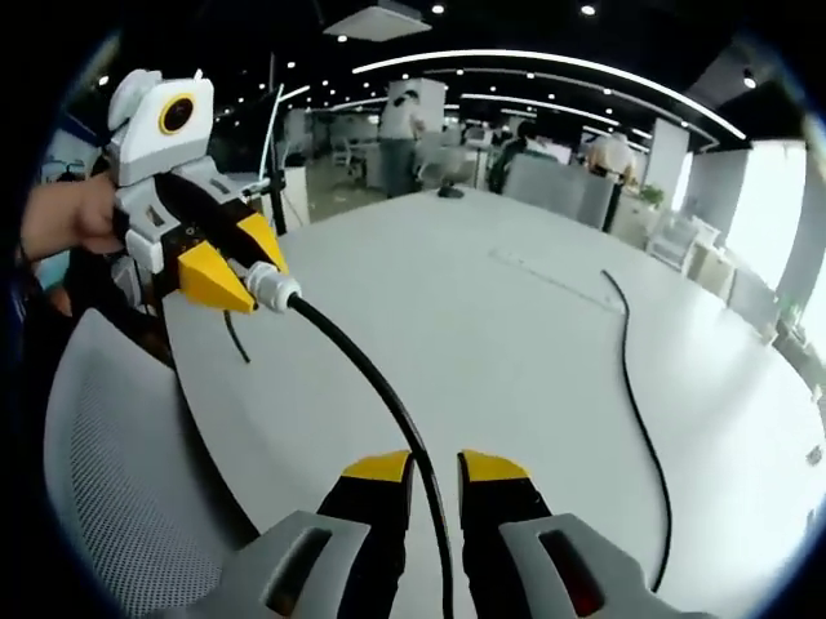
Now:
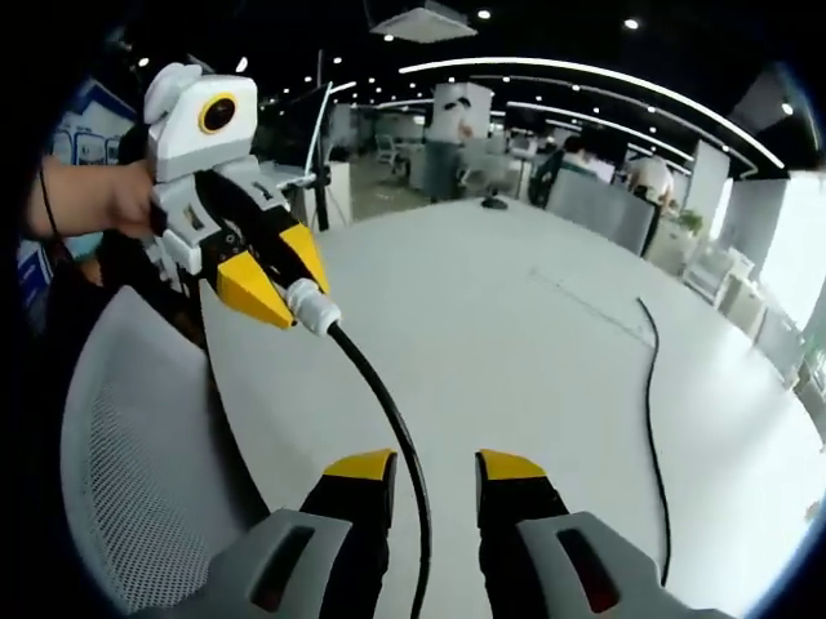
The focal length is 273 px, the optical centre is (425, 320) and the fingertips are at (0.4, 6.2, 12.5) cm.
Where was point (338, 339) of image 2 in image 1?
[301, 310]
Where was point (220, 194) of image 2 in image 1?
[178, 192]
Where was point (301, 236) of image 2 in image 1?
[258, 224]
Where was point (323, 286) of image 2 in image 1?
[281, 268]
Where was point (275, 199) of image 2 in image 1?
[232, 193]
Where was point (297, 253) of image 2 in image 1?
[255, 239]
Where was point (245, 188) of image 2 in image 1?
[203, 186]
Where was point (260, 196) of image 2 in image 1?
[217, 192]
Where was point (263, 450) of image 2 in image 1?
[239, 457]
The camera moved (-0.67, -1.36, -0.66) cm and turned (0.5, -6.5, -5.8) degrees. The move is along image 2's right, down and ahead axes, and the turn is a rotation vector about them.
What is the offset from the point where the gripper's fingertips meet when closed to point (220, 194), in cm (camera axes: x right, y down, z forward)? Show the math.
Match in image 1: (178, 192)
Lens distortion: too large to triangulate
Depth by eye ≈ 13.8 cm
Right of the camera ≈ -14.7 cm
Down from the camera ≈ -9.1 cm
Offset = (right, down, depth) − fingertips = (-14.7, -9.1, 13.8) − (0.4, 6.2, 12.5) = (-15.1, -15.3, 1.3) cm
Between the fingers? no
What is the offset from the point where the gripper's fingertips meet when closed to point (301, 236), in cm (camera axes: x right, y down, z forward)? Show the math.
Match in image 1: (258, 224)
Lens distortion: too large to triangulate
Depth by eye ≈ 15.1 cm
Right of the camera ≈ -7.7 cm
Down from the camera ≈ -5.2 cm
Offset = (right, down, depth) − fingertips = (-7.7, -5.2, 15.1) − (0.4, 6.2, 12.5) = (-8.1, -11.4, 2.6) cm
Between the fingers? no
